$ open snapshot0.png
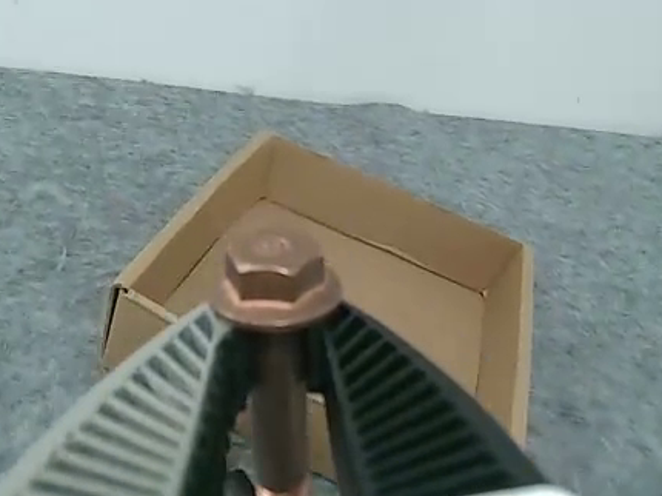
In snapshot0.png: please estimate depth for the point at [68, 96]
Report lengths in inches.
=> 16.5
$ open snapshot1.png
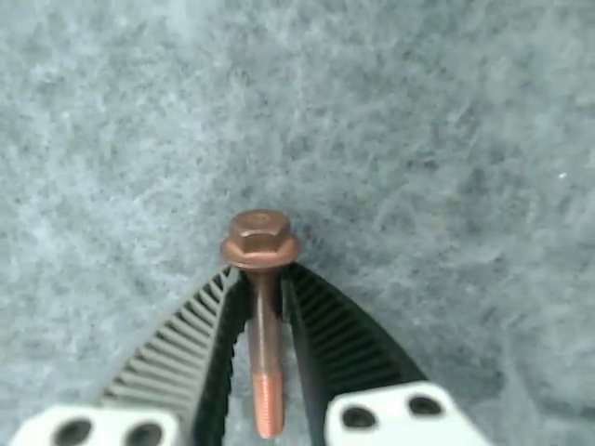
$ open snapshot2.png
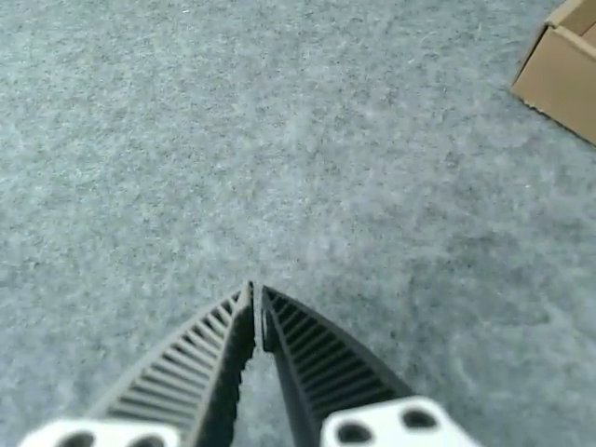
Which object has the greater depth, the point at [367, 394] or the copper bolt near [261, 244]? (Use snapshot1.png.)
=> copper bolt near [261, 244]
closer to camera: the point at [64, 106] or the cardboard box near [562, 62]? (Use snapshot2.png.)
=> cardboard box near [562, 62]
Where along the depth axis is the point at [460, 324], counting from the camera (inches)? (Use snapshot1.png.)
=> 5.0
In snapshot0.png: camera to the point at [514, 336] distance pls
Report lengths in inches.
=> 12.0
